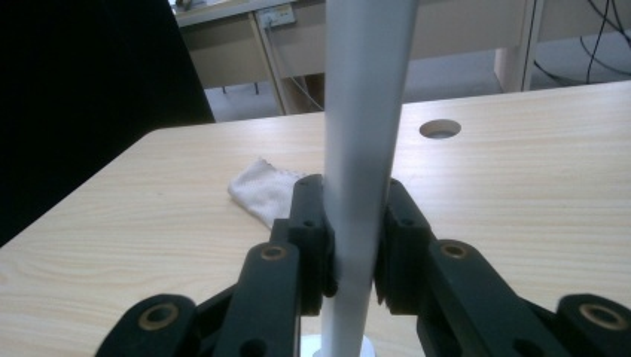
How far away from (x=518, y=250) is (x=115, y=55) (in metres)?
1.24

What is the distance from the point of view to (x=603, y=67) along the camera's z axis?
64.77 inches

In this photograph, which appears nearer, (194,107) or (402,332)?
(402,332)

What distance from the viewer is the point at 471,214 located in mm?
286

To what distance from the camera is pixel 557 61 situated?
6.084ft

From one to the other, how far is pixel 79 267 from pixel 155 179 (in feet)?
0.52

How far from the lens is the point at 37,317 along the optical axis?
0.31 m

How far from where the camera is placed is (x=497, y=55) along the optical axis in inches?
73.32

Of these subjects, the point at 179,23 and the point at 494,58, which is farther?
the point at 494,58

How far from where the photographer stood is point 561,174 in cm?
30.0

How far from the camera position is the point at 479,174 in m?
0.33

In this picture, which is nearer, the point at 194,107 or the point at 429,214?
the point at 429,214

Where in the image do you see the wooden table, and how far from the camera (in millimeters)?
(441, 128), 433 millimeters

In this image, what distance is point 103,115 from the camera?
102.9cm

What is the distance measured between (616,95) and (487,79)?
69.56 inches

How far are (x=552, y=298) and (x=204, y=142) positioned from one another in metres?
0.50

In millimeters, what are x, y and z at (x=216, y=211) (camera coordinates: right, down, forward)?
(-115, 39, 379)

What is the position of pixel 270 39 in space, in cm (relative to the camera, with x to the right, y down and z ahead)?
(-22.7, -70.8, 163.7)
